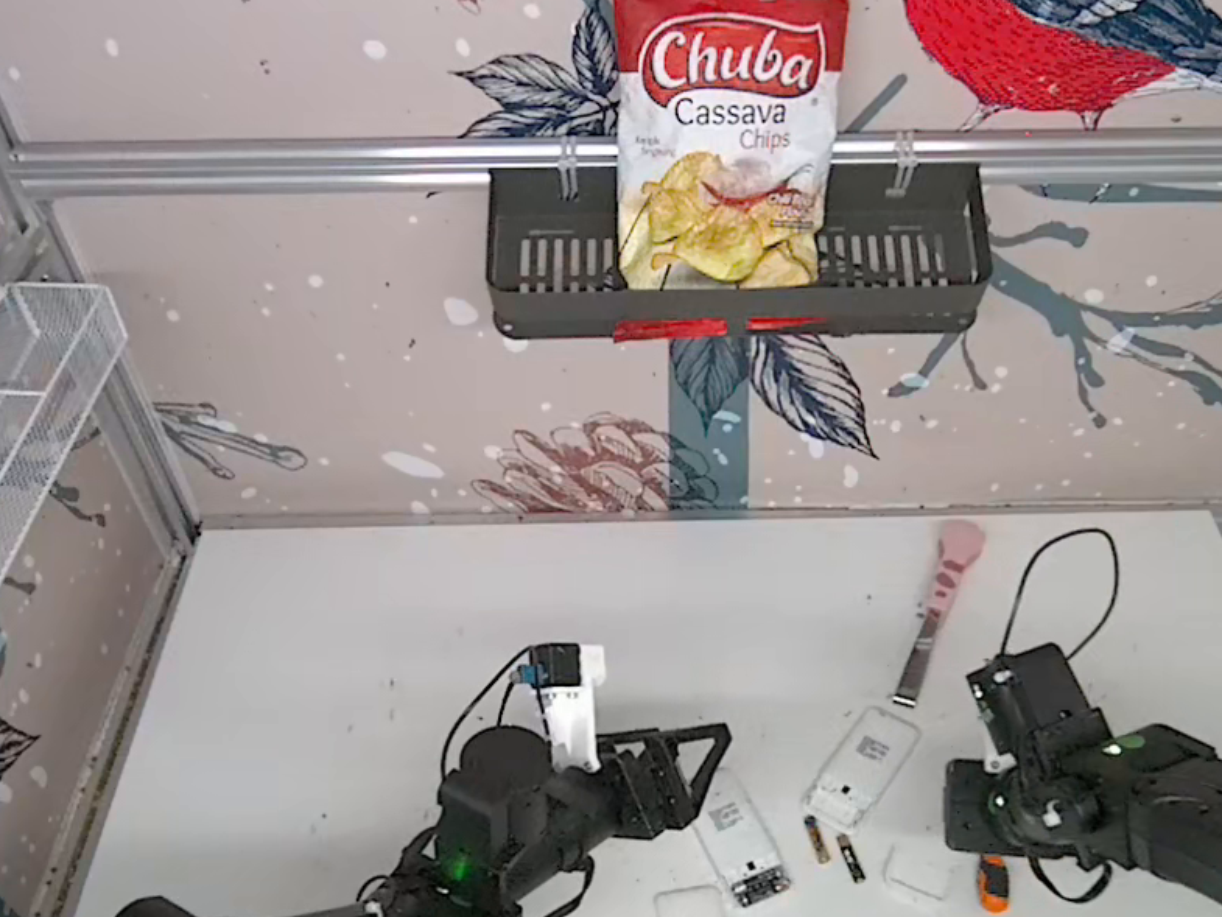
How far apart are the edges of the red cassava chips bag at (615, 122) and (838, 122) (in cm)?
17.1
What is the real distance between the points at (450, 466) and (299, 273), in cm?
25.8
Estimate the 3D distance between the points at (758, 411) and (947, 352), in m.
0.20
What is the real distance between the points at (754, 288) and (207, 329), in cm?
55.3
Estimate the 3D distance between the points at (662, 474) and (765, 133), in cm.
44.4
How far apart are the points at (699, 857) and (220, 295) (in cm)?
69.4
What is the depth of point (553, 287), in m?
0.95
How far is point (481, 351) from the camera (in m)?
1.13
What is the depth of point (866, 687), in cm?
107.9
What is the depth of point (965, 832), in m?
0.82
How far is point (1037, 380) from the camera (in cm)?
115.5
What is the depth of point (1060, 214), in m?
1.02
